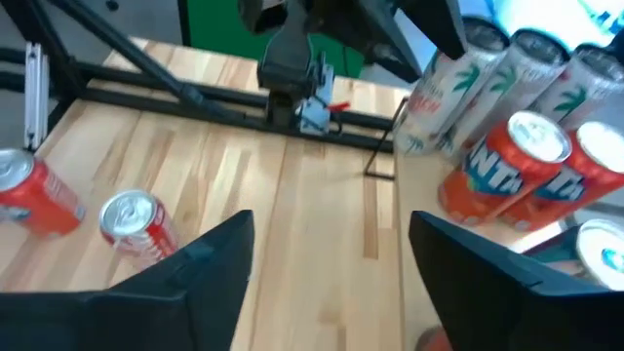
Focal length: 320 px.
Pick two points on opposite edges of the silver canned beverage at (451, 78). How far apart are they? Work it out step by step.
Physical span ≈ 16.1 cm
Edges: (398, 148), (492, 25)
Apparent span = √((492 - 398)² + (148 - 25)²) = 155 px
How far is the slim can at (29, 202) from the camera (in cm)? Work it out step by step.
Physical span ≈ 7.3 cm
Edges: (18, 222), (50, 169)
Apparent span = √((50 - 18)² + (222 - 169)²) = 62 px
Distance from the camera = focal length × physical span / apparent span = 320 × 7.3 / 62 = 37.7 cm
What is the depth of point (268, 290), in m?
0.423
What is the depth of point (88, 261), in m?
0.407
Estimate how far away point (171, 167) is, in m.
0.503
